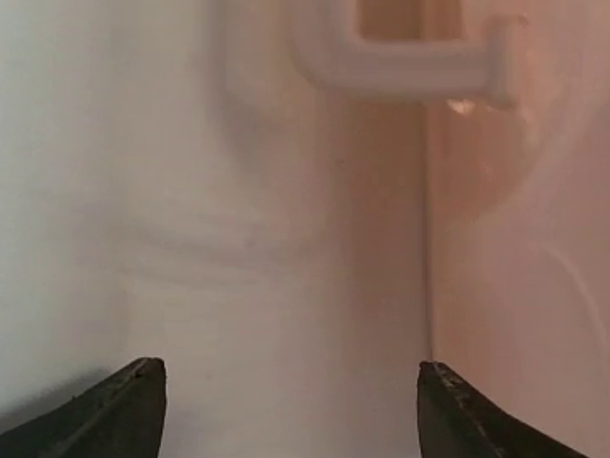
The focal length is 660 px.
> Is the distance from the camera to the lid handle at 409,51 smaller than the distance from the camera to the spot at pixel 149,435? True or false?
false
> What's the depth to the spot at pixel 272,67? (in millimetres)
212
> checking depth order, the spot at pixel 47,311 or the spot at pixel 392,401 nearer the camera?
spot at pixel 47,311
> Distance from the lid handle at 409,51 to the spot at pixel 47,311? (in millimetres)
118
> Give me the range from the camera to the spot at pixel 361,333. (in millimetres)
264
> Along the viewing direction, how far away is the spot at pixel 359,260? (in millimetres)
264
